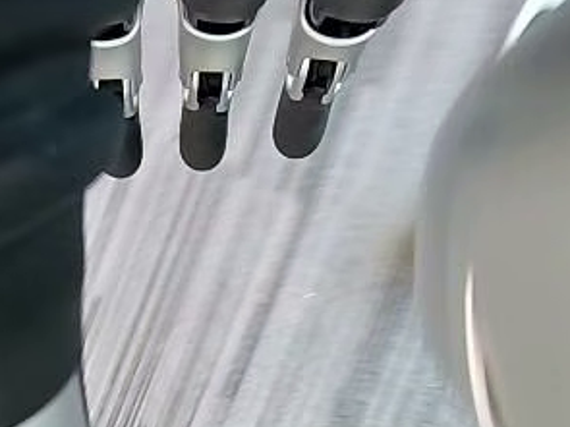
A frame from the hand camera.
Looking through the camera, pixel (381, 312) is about 57 centimeters away.
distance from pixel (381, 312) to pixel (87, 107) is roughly 52 centimeters
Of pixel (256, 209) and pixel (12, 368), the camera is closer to pixel (12, 368).
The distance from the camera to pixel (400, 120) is 58 centimeters.
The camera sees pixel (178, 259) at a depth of 63 centimeters.
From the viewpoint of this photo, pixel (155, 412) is 62 centimeters away.
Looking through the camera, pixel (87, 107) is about 6 centimeters away.
